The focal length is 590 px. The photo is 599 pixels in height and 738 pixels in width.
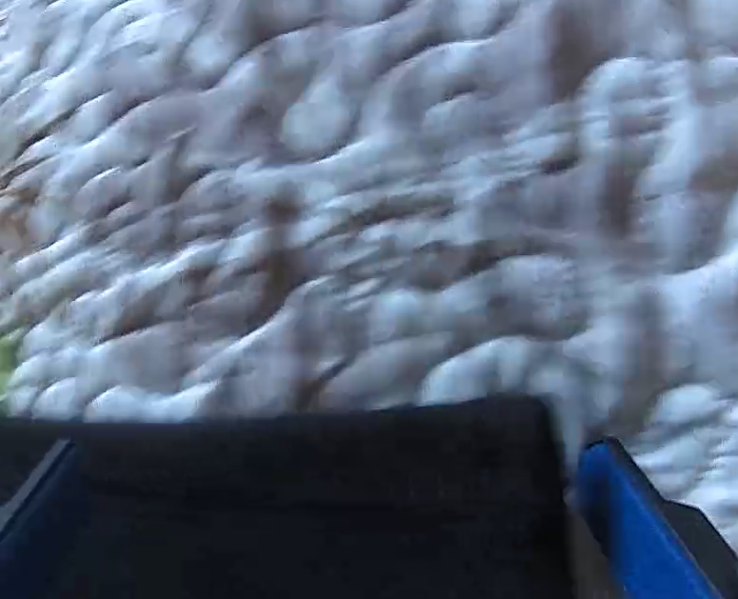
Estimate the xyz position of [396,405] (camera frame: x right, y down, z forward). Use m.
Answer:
(0.006, 0.023, 0.125)

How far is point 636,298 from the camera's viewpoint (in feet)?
0.348

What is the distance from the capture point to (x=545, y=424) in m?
0.113

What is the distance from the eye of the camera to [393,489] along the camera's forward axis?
121 millimetres

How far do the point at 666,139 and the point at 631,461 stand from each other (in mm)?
63

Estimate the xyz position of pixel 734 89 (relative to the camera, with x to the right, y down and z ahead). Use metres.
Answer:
(0.076, -0.042, 0.098)

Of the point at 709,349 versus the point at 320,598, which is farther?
the point at 320,598

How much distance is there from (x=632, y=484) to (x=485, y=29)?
10.0cm

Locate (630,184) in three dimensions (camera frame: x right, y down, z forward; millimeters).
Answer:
(53, -23, 107)

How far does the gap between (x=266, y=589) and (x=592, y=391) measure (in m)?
0.087

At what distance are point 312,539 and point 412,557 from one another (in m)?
0.024

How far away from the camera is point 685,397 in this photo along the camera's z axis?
0.101 m

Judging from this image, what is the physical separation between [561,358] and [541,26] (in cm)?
7.2

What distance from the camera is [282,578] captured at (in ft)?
0.411

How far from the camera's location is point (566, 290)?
0.369 ft

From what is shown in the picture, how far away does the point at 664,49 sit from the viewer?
0.344 feet

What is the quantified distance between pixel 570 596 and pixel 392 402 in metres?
0.058

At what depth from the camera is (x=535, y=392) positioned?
11.4cm

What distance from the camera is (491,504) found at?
0.113 m
